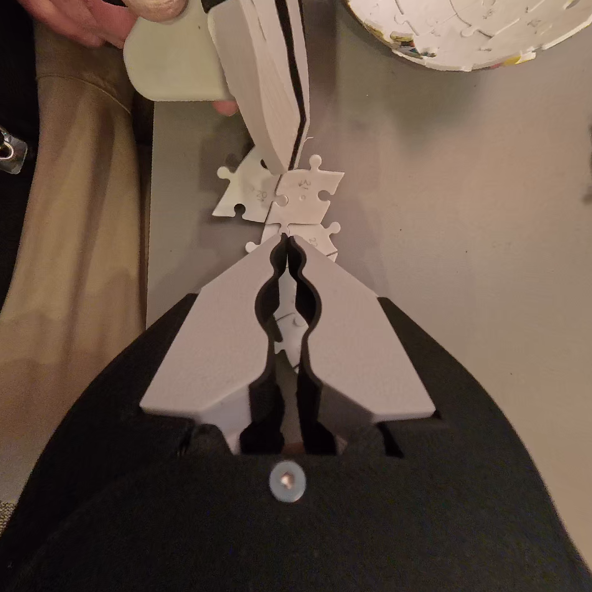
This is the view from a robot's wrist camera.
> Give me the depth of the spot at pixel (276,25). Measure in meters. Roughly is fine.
0.10 meters
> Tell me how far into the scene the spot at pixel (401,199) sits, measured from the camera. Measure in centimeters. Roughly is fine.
16 centimeters
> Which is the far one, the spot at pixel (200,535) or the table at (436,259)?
the table at (436,259)
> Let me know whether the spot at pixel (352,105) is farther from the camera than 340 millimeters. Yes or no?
no
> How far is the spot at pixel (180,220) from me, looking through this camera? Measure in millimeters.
151 millimeters
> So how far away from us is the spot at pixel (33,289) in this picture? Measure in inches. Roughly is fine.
6 inches
